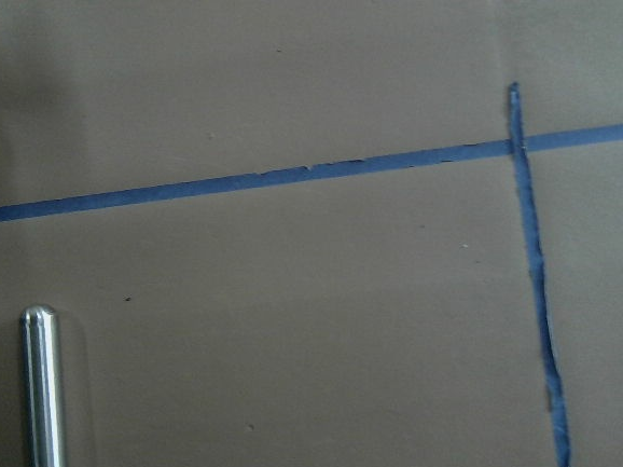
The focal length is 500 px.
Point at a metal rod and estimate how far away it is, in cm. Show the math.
Position in the image: (39, 318)
Opposite edges: (30, 412), (63, 410)
Size in pixels = √((63 - 30)² + (412 - 410)²) = 33 px
True size ≈ 2.0 cm
Distance = focal length × true size / size in pixels = 500 × 2.0 / 33 = 30.3 cm
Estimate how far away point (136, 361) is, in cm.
33.1
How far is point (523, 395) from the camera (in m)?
0.316
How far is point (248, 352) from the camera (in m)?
0.326
